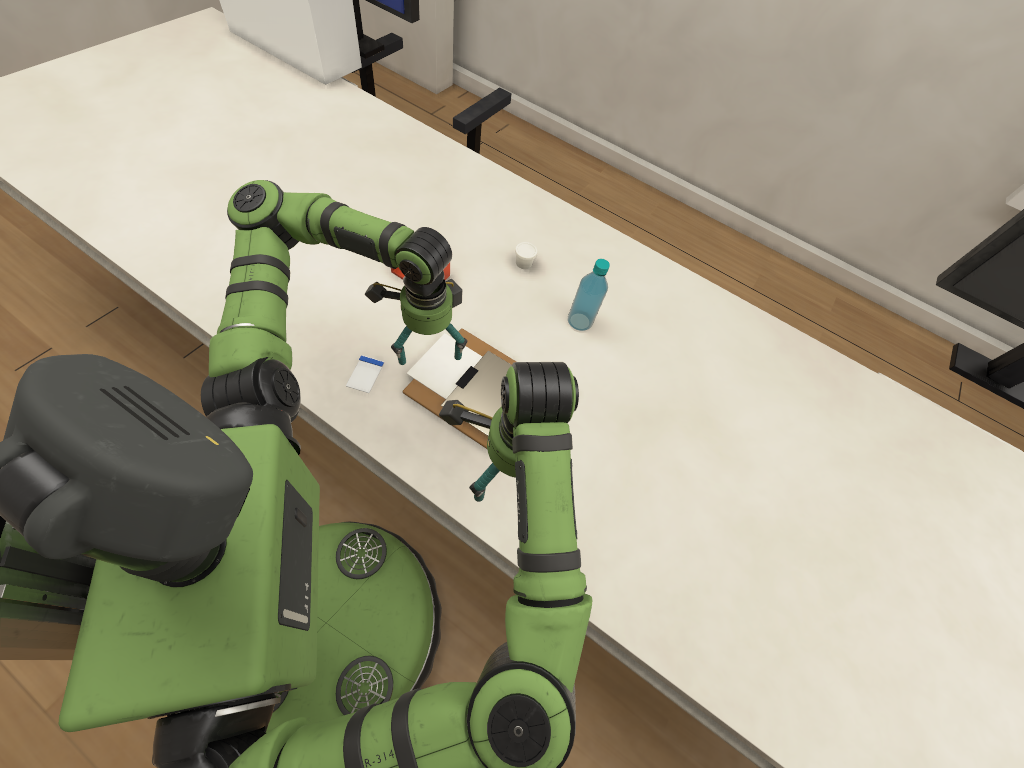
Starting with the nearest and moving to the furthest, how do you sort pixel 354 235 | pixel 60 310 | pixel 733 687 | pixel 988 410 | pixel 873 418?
pixel 354 235
pixel 733 687
pixel 873 418
pixel 60 310
pixel 988 410

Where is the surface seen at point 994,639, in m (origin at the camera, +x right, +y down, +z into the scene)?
(0.940, 0.498, 0.916)

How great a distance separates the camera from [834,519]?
39.48 inches

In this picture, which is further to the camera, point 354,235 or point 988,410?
point 988,410

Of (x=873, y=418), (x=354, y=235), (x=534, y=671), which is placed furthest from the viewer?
(x=873, y=418)

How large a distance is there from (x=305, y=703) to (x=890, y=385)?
65.49 inches

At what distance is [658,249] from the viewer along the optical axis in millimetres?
2471

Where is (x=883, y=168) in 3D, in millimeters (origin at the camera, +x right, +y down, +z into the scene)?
(1676, -972, 2123)

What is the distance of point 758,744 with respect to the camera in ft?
2.559

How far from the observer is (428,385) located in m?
1.030

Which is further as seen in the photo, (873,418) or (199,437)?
(873,418)

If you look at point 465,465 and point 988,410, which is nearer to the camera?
point 465,465

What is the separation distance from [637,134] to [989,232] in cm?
167.9

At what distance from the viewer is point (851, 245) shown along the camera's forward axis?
7.919 feet

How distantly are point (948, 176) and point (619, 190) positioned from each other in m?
1.439

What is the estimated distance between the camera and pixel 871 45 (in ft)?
6.157

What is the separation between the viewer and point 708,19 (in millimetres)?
2116

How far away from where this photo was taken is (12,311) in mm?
1827

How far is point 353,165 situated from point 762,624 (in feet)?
5.002

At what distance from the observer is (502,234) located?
1.317 meters

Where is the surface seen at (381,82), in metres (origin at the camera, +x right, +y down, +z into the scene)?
(-0.814, -1.881, 2.936)

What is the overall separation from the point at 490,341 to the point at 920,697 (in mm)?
1068

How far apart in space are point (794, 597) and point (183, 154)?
185.5cm
